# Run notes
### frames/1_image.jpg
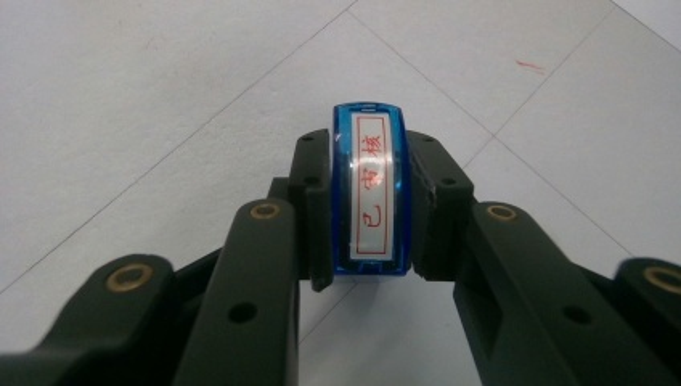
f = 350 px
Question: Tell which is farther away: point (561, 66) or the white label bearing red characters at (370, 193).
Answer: Point (561, 66)

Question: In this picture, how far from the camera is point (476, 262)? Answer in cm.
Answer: 8.0 centimetres

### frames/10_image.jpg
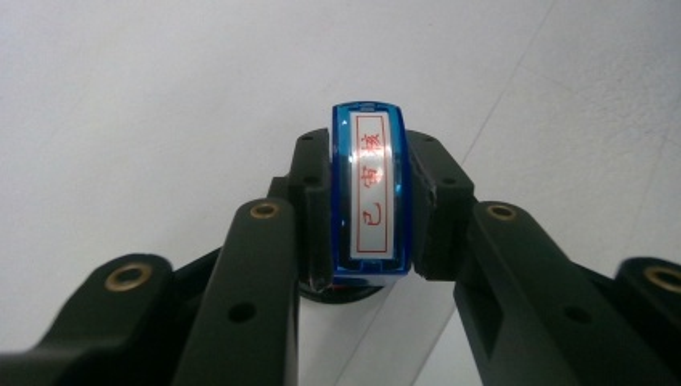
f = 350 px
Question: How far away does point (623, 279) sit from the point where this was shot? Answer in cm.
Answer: 6.4 centimetres

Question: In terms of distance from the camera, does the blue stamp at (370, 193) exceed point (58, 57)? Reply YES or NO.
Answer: NO

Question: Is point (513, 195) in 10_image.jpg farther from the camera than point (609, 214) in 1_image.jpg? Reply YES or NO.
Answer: YES

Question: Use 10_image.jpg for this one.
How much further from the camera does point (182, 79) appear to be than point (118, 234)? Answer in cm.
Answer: 3.2 centimetres

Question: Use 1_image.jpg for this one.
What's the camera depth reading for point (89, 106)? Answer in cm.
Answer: 15.0 centimetres

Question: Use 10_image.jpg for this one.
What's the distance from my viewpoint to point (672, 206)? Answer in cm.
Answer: 18.5 centimetres

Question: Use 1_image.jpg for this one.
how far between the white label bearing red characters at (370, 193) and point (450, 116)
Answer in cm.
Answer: 7.5 centimetres

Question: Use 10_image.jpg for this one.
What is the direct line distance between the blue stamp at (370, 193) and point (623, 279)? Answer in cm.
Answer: 5.8 centimetres

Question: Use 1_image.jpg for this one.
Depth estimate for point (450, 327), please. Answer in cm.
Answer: 13.2 centimetres

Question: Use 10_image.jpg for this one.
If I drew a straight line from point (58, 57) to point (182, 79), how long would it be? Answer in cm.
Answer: 7.3 centimetres

